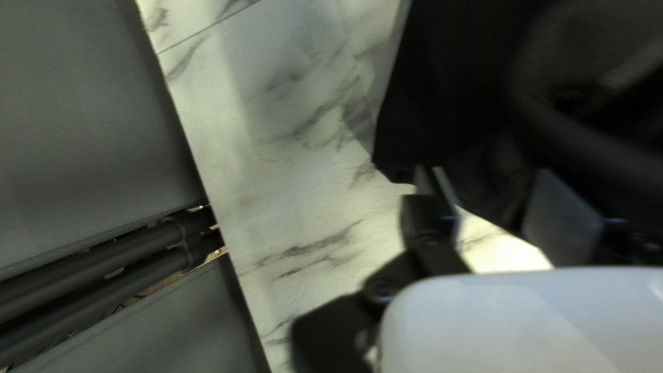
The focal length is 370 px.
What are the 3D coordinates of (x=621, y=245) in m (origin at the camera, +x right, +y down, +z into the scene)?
(0.085, 0.015, 0.110)

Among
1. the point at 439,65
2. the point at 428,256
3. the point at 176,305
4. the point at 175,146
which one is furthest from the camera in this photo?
the point at 175,146

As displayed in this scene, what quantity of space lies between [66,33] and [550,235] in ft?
1.104

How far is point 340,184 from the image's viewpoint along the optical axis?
27.4cm

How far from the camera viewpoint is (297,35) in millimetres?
261

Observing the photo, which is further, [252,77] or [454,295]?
[252,77]

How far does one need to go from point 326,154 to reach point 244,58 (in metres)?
0.095

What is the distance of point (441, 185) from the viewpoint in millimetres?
132

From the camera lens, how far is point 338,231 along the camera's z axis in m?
0.283

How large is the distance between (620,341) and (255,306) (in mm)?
293

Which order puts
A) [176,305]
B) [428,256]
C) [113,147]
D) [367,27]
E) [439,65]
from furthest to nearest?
[176,305]
[113,147]
[367,27]
[439,65]
[428,256]

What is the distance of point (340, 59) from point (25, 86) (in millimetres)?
204

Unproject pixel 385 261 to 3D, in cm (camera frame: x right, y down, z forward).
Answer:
(3.8, 4.8, 27.5)

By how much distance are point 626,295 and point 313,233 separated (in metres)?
0.230

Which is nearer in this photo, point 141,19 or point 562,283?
point 562,283

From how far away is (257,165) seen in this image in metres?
0.293

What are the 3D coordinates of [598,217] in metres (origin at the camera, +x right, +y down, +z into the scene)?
(0.083, 0.007, 0.116)

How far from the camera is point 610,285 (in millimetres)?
74

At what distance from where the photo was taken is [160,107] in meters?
0.323

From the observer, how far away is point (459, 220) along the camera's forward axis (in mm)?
117

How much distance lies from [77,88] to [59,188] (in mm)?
80

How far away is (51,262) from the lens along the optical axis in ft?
0.719
